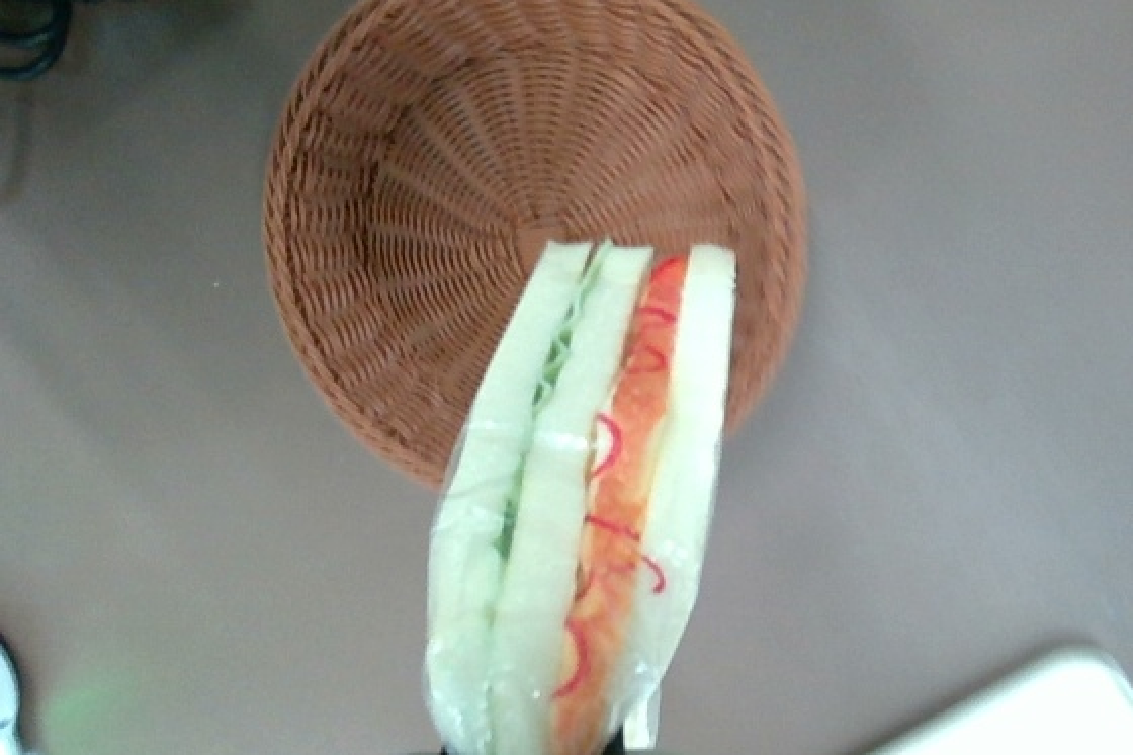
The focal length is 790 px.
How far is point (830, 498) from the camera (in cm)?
48.8
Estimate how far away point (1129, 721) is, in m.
0.502
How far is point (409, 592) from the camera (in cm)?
53.7
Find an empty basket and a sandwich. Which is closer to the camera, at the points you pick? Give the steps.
Empty basket: at (436, 175), depth ≈ 44.9 cm
Sandwich: at (587, 561), depth ≈ 13.4 cm
Depths: 13.4 < 44.9
Closer to the camera: sandwich
